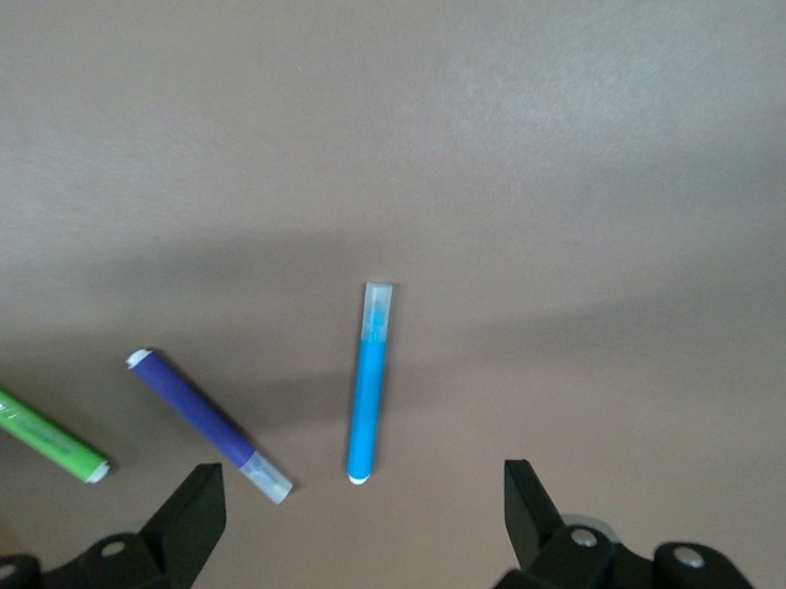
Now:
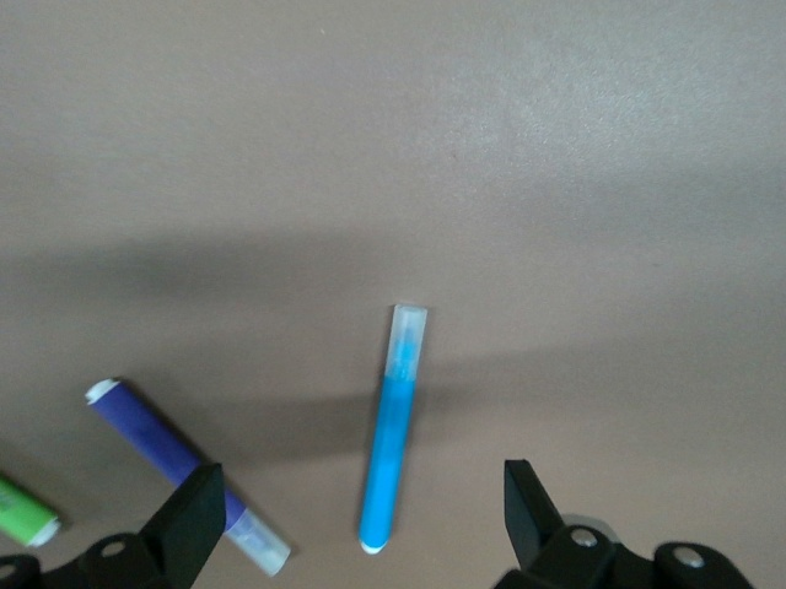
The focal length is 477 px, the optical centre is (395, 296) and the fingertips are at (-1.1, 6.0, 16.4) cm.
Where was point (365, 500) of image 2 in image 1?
[350, 440]
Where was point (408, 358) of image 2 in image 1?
[378, 324]
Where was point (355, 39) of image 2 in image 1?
[325, 74]
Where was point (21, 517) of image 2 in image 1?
[79, 460]
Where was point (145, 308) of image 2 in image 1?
[170, 292]
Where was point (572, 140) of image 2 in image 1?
[502, 146]
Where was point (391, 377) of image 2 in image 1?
[366, 340]
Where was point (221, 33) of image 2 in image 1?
[220, 73]
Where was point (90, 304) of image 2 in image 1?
[127, 290]
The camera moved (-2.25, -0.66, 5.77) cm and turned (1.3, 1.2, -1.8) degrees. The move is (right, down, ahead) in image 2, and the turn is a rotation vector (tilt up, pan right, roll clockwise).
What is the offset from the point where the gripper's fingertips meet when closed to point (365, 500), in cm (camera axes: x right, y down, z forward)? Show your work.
In image 1: (350, 440)
Lens distortion: small
With the camera's turn undone = (350, 440) rotated by (-1.3, -1.2, 1.8) degrees = (335, 451)
Parallax in y = 451 − 500 = -49 px
Pixels from centre = 451 − 296 = 155 px
Depth = (focal length × move down − pixels from centre × move ahead) ÷ parallax = (477 × (-0.66) − 155 × 5.77) ÷ (-49) = (-314.82 − 894.35) ÷ (-49) = -1209.17 ÷ (-49) = 24.7 cm
Right of the camera = (x − centre x) × depth ÷ focal length = (365 − 395) × 24.7 ÷ 477 = -1.6 cm
Down from the camera = (y − centre y) × depth ÷ focal length = (500 − 296) × 24.7 ÷ 477 = 10.6 cm
Offset = (right, down, depth) − fingertips = (-1.6, 10.6, 24.7) − (-1.1, 6.0, 16.4) = (-0.5, 4.6, 8.3) cm
Between the fingers? no
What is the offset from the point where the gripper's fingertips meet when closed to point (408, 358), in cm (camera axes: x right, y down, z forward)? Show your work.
In image 1: (378, 324)
Lens distortion: small
With the camera's turn undone = (378, 324) rotated by (-1.3, -1.2, 1.8) degrees = (367, 334)
Parallax in x = 367 − 408 = -41 px
Pixels from centre = 367 − 395 = -28 px
Depth = (focal length × move right − pixels from centre × move ahead) ÷ parallax = (477 × (-2.25) − (-28) × 5.77) ÷ (-41) = (-1073.25 − (-161.56)) ÷ (-41) = -911.69 ÷ (-41) = 22.2 cm
Right of the camera = (x − centre x) × depth ÷ focal length = (408 − 395) × 22.2 ÷ 477 = 0.6 cm
Down from the camera = (y − centre y) × depth ÷ focal length = (358 − 296) × 22.2 ÷ 477 = 2.9 cm
Offset = (right, down, depth) − fingertips = (0.6, 2.9, 22.2) − (-1.1, 6.0, 16.4) = (1.7, -3.1, 5.8) cm
Between the fingers? no
